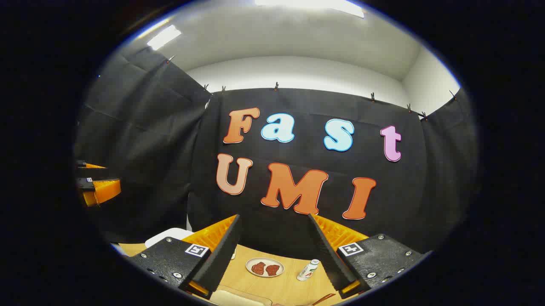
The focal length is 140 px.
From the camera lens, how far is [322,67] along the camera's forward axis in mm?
1066

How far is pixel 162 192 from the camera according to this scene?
781 mm

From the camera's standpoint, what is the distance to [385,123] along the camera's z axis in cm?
67.9

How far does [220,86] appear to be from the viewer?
1256mm

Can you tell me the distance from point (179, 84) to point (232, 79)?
680 millimetres

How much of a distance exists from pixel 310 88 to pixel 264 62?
0.806 meters

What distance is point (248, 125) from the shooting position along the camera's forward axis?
946mm

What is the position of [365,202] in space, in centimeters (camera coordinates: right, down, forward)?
(54.1, 31.1, 62.0)

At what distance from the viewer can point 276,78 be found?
117.4cm

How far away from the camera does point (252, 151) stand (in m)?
0.889

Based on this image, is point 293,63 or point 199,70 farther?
point 199,70

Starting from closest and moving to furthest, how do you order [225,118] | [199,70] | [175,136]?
1. [175,136]
2. [225,118]
3. [199,70]

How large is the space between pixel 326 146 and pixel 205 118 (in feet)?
3.301

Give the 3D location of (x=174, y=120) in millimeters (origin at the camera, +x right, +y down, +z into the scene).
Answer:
(-781, -309, 823)

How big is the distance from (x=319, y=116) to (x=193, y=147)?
3.331 feet

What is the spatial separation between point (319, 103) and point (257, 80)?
0.804 metres

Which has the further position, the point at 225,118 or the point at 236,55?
the point at 236,55

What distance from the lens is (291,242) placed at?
67.9 cm

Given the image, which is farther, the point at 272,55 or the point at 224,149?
the point at 272,55

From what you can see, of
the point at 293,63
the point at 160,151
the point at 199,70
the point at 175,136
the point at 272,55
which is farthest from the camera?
the point at 199,70

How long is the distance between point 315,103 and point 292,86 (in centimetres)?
29.4

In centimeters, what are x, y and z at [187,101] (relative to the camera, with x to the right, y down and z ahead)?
(-72.4, -51.9, 89.0)

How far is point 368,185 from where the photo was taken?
0.640 metres
